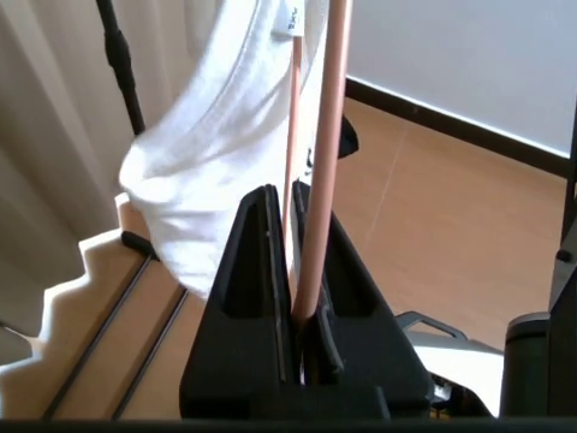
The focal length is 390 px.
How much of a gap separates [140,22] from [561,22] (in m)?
1.24

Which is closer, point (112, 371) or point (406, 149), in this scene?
point (112, 371)

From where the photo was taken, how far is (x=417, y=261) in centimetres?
138.2

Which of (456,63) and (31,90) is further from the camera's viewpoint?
(456,63)

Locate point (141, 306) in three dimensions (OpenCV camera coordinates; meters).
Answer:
(-0.451, 0.274, 1.170)

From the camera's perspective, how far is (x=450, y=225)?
1.47 meters

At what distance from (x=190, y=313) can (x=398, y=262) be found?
70.8 centimetres

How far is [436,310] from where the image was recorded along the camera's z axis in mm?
1300

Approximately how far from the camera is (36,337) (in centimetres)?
103.9

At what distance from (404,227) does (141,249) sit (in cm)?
91.2

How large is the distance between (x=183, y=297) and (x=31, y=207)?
0.50 m

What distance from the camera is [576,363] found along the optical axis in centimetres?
30.8

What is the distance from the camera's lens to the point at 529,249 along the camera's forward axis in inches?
57.64

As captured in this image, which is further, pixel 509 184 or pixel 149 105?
pixel 509 184

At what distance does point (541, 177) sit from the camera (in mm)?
1644

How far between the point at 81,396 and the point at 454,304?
1.16 meters

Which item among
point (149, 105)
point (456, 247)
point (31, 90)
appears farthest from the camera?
point (456, 247)

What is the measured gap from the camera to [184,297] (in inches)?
46.77

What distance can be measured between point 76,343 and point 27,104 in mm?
704

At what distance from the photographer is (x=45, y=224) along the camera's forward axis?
3.048ft

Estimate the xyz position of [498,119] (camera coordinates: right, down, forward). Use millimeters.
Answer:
(812, -378, 1604)

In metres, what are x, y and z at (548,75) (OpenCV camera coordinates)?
(0.873, -0.477, 1.400)

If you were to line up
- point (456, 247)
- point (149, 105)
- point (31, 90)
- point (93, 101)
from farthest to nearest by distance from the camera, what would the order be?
1. point (456, 247)
2. point (149, 105)
3. point (93, 101)
4. point (31, 90)
